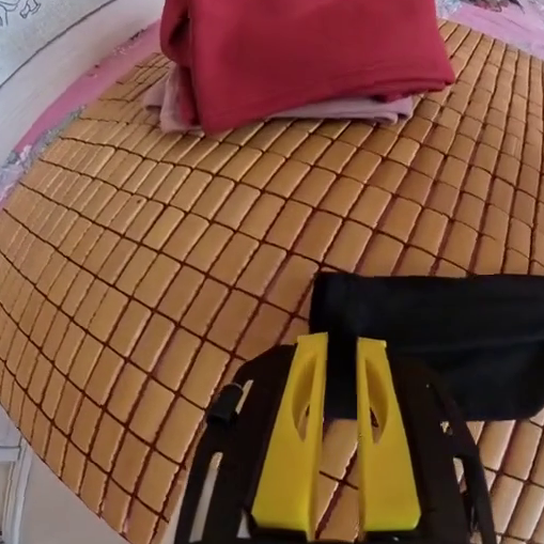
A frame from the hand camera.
The spot at pixel [191, 357] appears at a camera distance of eight inches.
The depth of the spot at pixel [139, 290] is nine inches.
Comparing the spot at pixel [261, 492] with the spot at pixel [479, 378], the object at greater depth is the spot at pixel [479, 378].
In this image, the depth of the spot at pixel [371, 297] is roughly eight inches.
